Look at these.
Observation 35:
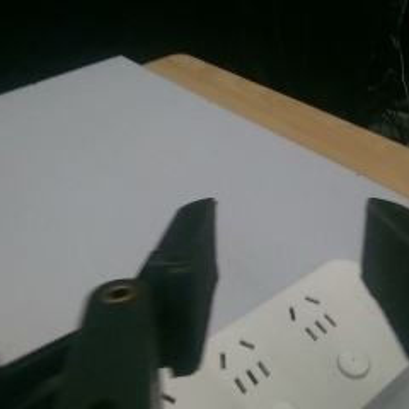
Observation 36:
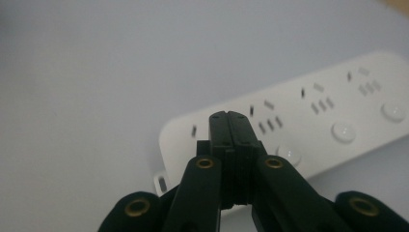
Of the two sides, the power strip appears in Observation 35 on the right.
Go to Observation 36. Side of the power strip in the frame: right.
